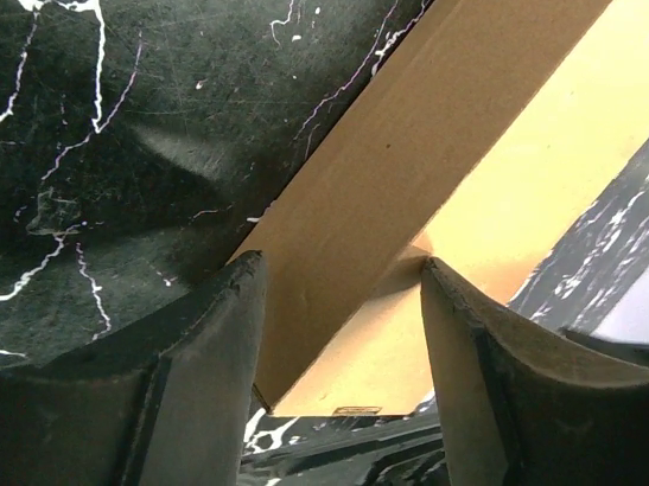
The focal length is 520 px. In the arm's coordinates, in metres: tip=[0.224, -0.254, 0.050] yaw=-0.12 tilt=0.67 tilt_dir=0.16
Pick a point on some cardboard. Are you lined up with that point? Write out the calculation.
Cardboard: at (548, 62)
Where the gripper would land if lowered vertically: (340, 267)
Error right in the image ≈ 0.055 m
Error up in the image ≈ 0.054 m
Image right, in the arm's axes = (cos(yaw), sin(yaw)) = (cos(-0.12), sin(-0.12)) = (0.993, -0.120)
Image up, in the arm's axes = (-sin(yaw), cos(yaw)) = (0.120, 0.993)
Move = error right · image right + error up · image up = 0.055 · (0.993, -0.120) + 0.054 · (0.120, 0.993) = (0.061, 0.047) m
Goal = tip + move = (0.224, -0.254) + (0.061, 0.047) = (0.285, -0.207) m
Distance to move = √(0.061² + 0.047²) = 0.077 m
Lined up (within 0.02 m)? 0.077 ≥ 0.02, so no
